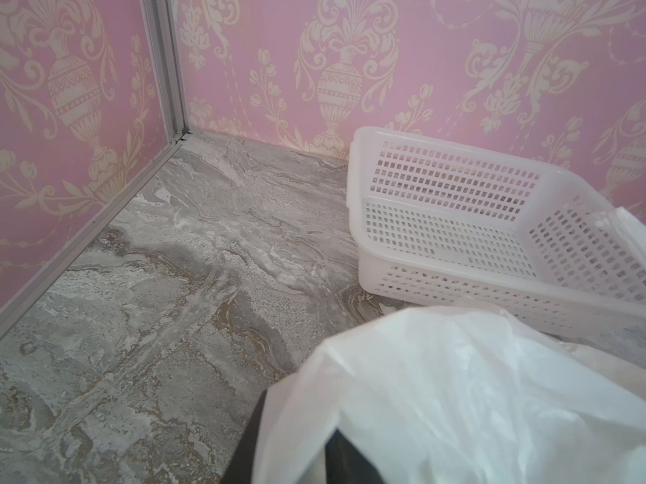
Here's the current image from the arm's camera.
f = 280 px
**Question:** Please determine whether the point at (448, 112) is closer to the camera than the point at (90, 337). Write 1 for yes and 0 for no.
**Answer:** 0

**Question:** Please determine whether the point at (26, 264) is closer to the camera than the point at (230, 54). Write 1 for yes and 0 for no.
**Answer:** 1

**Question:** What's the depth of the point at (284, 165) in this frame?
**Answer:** 20.8 in.

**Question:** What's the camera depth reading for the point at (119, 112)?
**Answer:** 17.0 in.

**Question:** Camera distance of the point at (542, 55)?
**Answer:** 18.6 in.

